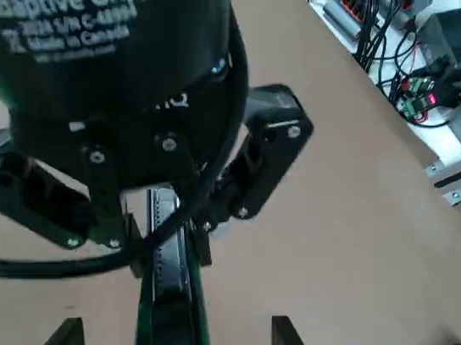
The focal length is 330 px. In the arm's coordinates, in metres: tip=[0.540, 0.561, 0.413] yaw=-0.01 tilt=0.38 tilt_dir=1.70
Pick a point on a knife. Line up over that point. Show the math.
Knife: pixel (170, 321)
Going straight down, the gripper lands at: (180, 319)
Gap right in the image ≈ -0.002 m
Gap up in the image ≈ 0.001 m
Image right, in the arm's axes = (cos(yaw), sin(yaw)) = (cos(-0.01), sin(-0.01)) = (1.000, -0.010)
Image up, in the arm's axes = (-sin(yaw), cos(yaw)) = (0.010, 1.000)
Move = gap right × image right + gap up × image up = -0.002 × (1.000, -0.010) + 0.001 × (0.010, 1.000) = (-0.002, 0.001) m
Goal = tip + move = (0.540, 0.561) + (-0.002, 0.001) = (0.538, 0.562) m
Length of the move = √((-0.002)² + 0.001²) = 0.002 m
Already lined up (within 0.02 m)? 0.002 < 0.02, so yes
